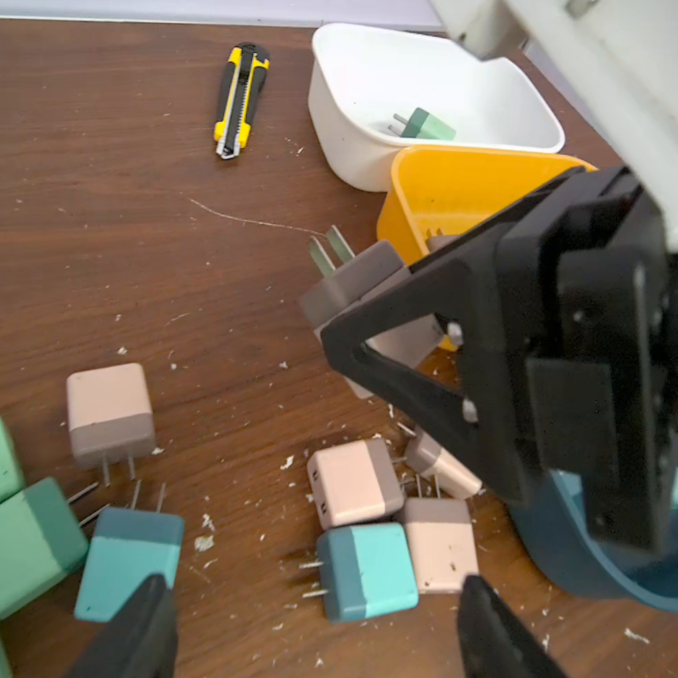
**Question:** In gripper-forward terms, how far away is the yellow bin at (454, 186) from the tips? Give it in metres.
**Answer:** 0.366

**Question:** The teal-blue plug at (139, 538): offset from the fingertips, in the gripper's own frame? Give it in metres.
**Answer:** 0.081 left, then 0.101 down, then 0.094 forward

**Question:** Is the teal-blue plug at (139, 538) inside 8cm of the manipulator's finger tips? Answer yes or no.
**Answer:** No.

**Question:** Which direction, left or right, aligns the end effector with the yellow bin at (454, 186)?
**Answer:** right

